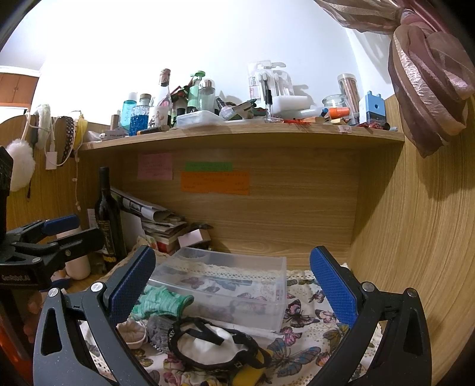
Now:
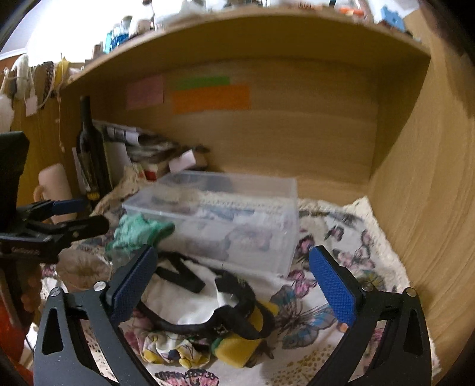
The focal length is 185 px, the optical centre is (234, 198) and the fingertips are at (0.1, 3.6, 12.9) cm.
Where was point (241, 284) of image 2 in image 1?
[248, 338]
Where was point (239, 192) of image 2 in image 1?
[239, 266]
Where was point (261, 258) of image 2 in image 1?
[259, 319]
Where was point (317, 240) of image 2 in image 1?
[302, 303]
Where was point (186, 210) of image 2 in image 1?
[195, 280]
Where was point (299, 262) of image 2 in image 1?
[288, 321]
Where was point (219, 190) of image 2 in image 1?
[222, 265]
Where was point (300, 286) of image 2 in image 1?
[289, 338]
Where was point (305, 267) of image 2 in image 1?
[292, 325]
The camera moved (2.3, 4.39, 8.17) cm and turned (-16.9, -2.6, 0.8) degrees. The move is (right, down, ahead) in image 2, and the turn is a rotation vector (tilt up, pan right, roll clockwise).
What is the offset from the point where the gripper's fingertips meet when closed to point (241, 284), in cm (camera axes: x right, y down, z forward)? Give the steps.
Match in image 1: (248, 338)
Lens distortion: too large to triangulate
Depth ≈ 13.4 cm
Right of the camera ≈ 0.5 cm
Down from the camera ≈ 6.8 cm
Offset = (right, down, depth) - fingertips = (0.5, 6.8, 13.4) - (0.1, 3.6, 12.9) = (0.4, 3.2, 0.5) cm
Between the fingers? no
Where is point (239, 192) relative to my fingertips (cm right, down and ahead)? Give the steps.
Match in image 1: (239, 266)
Lens distortion: too large to triangulate
Depth ≈ 35.4 cm
Right of the camera = (x - centre x) * depth / focal length = (239 - 234) * 35.4 / 185 = 1.0 cm
Down from the camera = (y - centre y) * depth / focal length = (192 - 198) * 35.4 / 185 = -1.1 cm
Offset = (right, down, depth) - fingertips = (1.0, -1.1, 35.4) - (0.1, 3.6, 12.9) = (0.9, -4.7, 22.5) cm
Between the fingers? no
